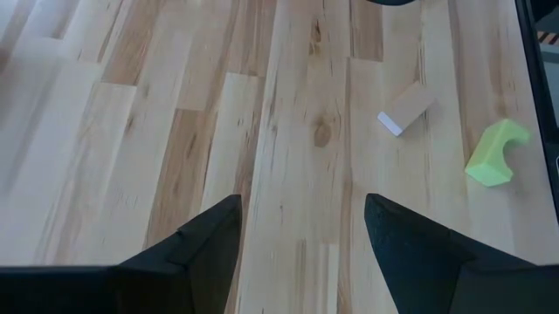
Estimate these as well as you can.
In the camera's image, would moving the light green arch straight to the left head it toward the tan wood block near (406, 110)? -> yes
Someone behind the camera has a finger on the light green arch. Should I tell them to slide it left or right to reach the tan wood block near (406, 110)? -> left
